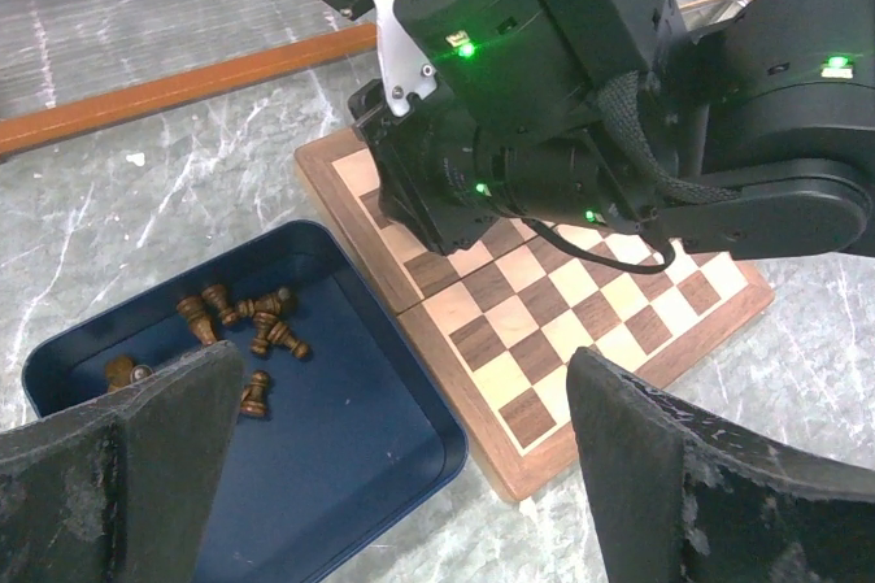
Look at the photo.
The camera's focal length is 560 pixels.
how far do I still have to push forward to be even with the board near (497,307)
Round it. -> 16 centimeters
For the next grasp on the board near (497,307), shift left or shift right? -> right
